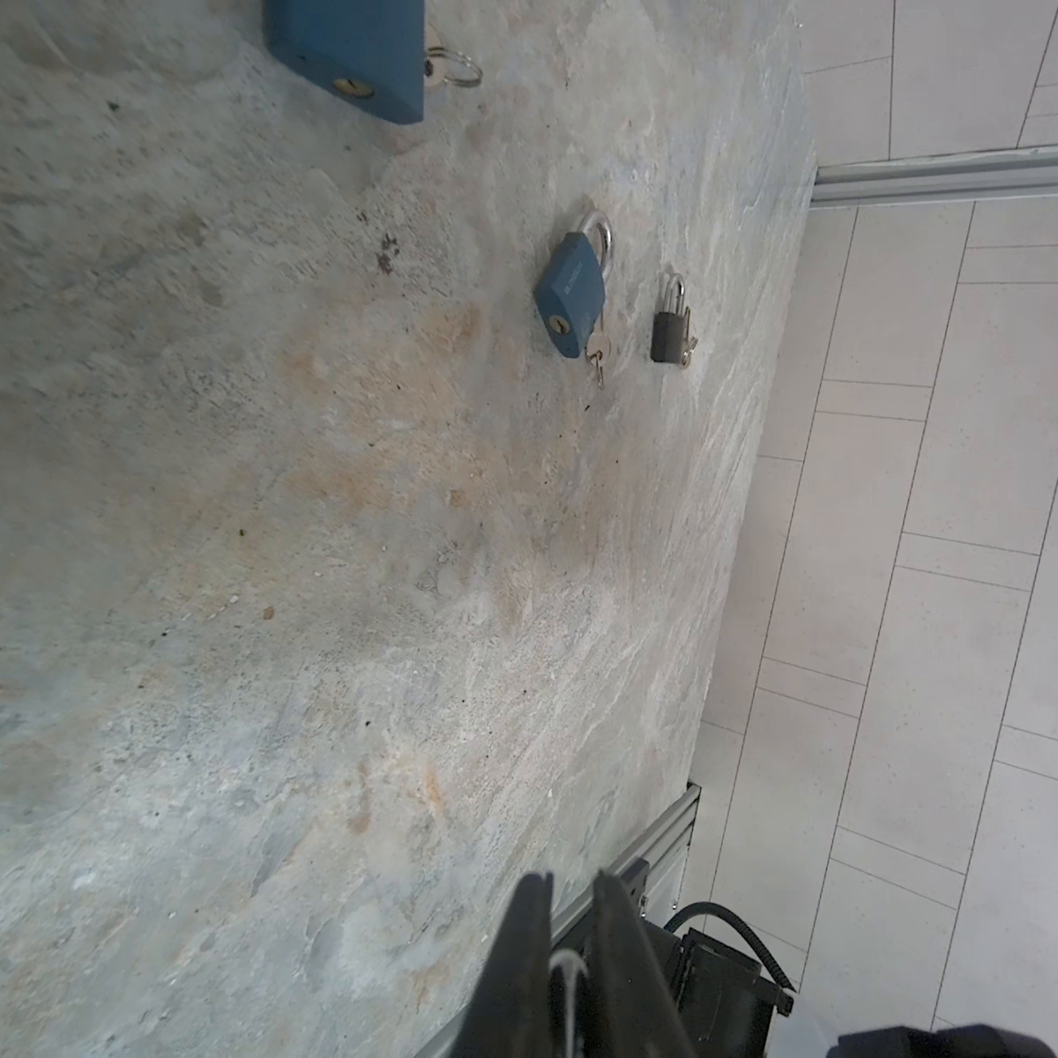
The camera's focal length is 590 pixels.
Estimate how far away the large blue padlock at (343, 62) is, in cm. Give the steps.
Real span ≈ 3.9 cm
Opposite edges: (281, 62), (424, 62)
Apparent span = 424 − 281 = 143 px
Distance = focal length × real span / apparent span = 590 × 3.9 / 143 = 16.1 cm
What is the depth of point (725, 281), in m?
0.48
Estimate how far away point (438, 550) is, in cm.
23.7
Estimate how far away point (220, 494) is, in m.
0.16
